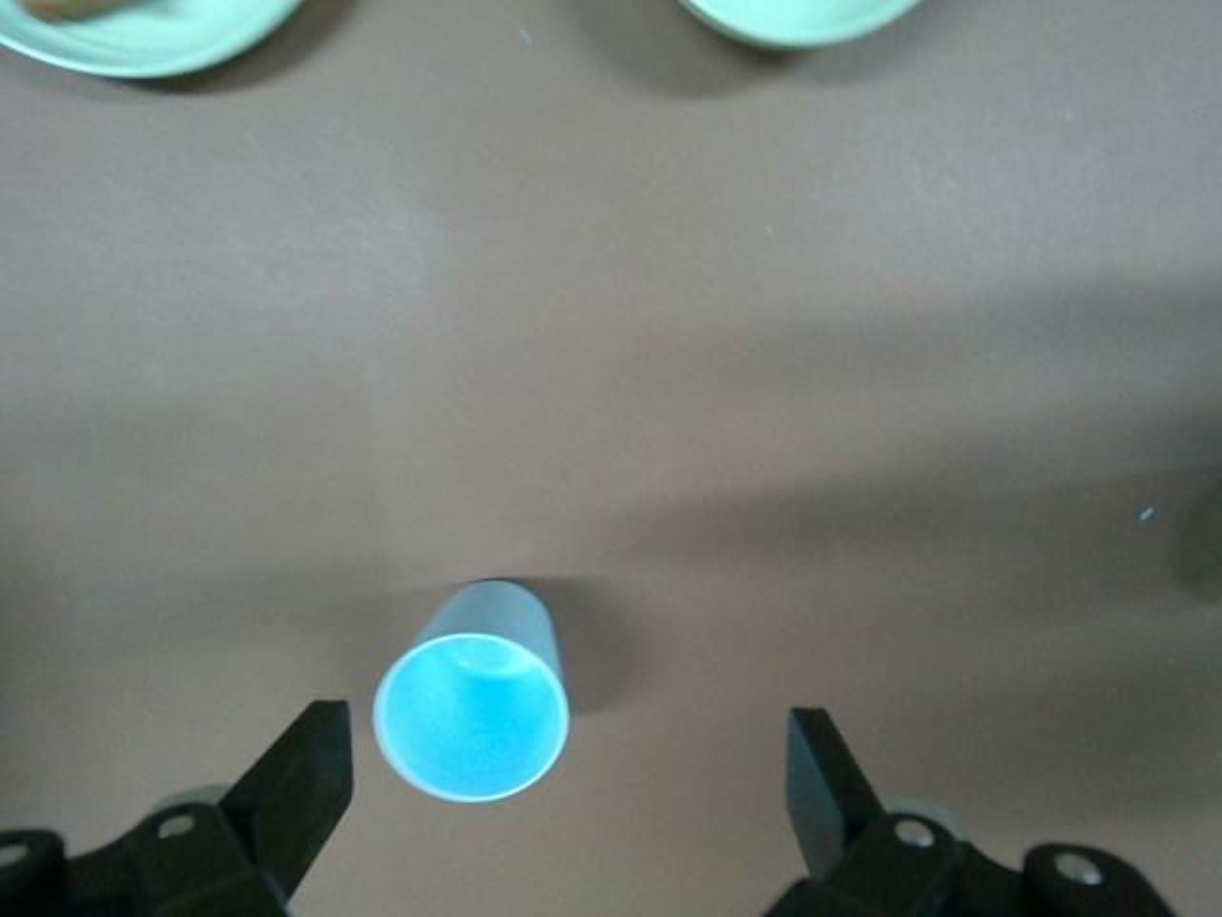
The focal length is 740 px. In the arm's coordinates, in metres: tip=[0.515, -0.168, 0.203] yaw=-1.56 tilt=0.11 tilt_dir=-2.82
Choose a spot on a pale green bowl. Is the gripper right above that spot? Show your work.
Pale green bowl: pixel (816, 29)
Where the gripper would land: (581, 510)
Offset right in the image ≈ 0.099 m
Offset up in the image ≈ 0.203 m
Image right, in the arm's axes = (cos(yaw), sin(yaw)) = (cos(-1.56), sin(-1.56)) = (0.011, -1.000)
Image up, in the arm's axes = (-sin(yaw), cos(yaw)) = (1.000, 0.011)
Move = offset right * image right + offset up * image up = 0.099 * (0.011, -1.000) + 0.203 * (1.000, 0.011) = (0.204, -0.097) m
New position = tip + move = (0.515, -0.168) + (0.204, -0.097) = (0.719, -0.265) m
Distance to move = sqrt(0.204^2 + (-0.097)^2) = 0.226 m
Lined up (within 0.02 m)? 0.226 >= 0.02, so no
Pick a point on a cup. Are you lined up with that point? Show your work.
Cup: pixel (472, 705)
Where the gripper would land: (581, 510)
Offset right in the image ≈ -0.055 m
Offset up in the image ≈ -0.090 m
Image right, in the arm's axes = (cos(yaw), sin(yaw)) = (cos(-1.56), sin(-1.56)) = (0.011, -1.000)
Image up, in the arm's axes = (-sin(yaw), cos(yaw)) = (1.000, 0.011)
Move = offset right * image right + offset up * image up = -0.055 * (0.011, -1.000) + (-0.090) * (1.000, 0.011) = (-0.091, 0.054) m
New position = tip + move = (0.515, -0.168) + (-0.091, 0.054) = (0.424, -0.114) m
Distance to move = sqrt((-0.091)^2 + 0.054^2) = 0.106 m
Lined up (within 0.02 m)? 0.106 >= 0.02, so no
